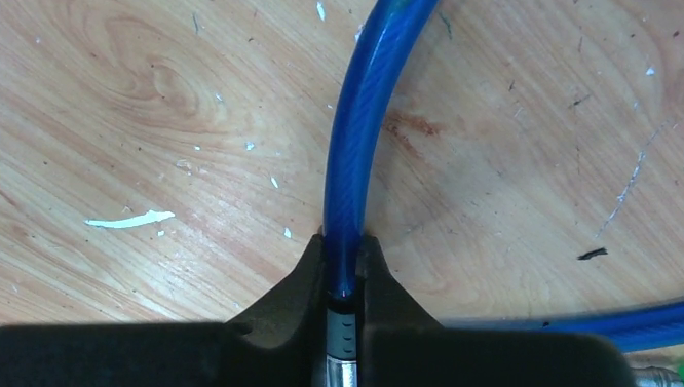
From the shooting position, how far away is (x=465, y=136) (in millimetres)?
121

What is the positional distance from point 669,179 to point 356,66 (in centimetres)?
9.6

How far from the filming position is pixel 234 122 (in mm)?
128

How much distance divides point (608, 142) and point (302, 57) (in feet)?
0.28

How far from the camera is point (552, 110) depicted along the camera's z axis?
0.373 ft

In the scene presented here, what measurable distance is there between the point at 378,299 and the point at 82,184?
113 millimetres

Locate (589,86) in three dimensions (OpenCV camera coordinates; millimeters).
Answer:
(63, -27, 109)

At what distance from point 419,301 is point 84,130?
125 millimetres

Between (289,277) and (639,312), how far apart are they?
5.24 inches

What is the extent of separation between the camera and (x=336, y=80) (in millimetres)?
116

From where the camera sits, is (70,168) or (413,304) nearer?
(413,304)

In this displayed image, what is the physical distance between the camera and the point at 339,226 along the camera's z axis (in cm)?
13.0

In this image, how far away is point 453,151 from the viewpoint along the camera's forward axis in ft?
0.41

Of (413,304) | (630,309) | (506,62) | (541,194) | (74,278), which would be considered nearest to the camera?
(413,304)

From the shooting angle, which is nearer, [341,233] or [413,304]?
[413,304]

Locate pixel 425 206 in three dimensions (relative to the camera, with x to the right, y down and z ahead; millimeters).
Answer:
(26, 4, 138)

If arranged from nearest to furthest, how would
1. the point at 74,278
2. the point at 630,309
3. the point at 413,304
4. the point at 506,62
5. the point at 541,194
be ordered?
1. the point at 413,304
2. the point at 506,62
3. the point at 541,194
4. the point at 630,309
5. the point at 74,278

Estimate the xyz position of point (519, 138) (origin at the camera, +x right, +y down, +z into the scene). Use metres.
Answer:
(0.049, -0.015, 0.120)

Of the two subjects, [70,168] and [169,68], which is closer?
[169,68]

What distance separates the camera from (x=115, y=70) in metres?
0.12

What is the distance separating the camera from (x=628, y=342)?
0.15m

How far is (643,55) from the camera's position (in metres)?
0.10

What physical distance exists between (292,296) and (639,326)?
0.14 metres
